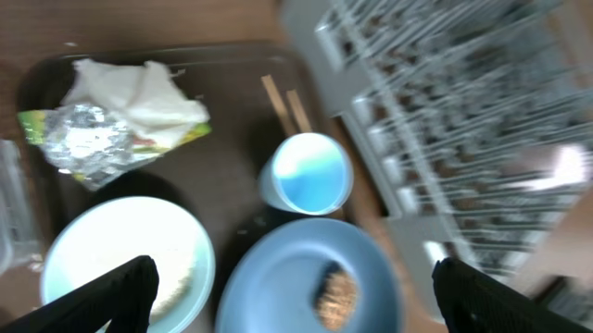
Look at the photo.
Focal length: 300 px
- Distance of the point at 16,270 from the lens (centimetres)? Round it. Say it as you would aloud.
- twenty-five centimetres
- Distance of the point at 364,20 from the lens (centimetres)? Round it. Say it as you would aloud.
- forty-four centimetres
- Distance of the point at 43,181 from the lens (centimetres)? Round it. Say it as you would aloud.
- twenty-six centimetres
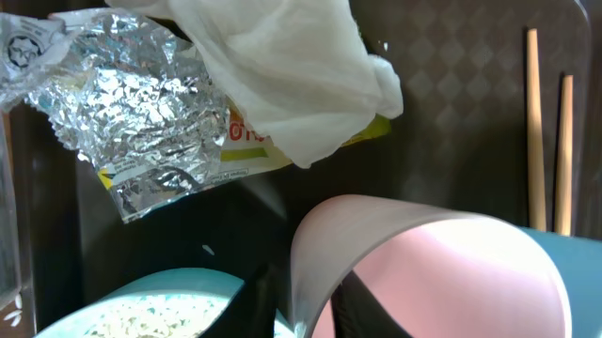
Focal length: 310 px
- Distance of the point at 171,220 from the lens (centimetres)? Round it. Say it as you would aloud.
- fourteen centimetres
- Distance of the point at 135,163 from the lens (centimetres)? Round it. Say it as you would aloud.
- twelve centimetres
- Distance of the point at 183,23 from the lens (centimetres)? Round it. Say it as you would aloud.
- eleven centimetres
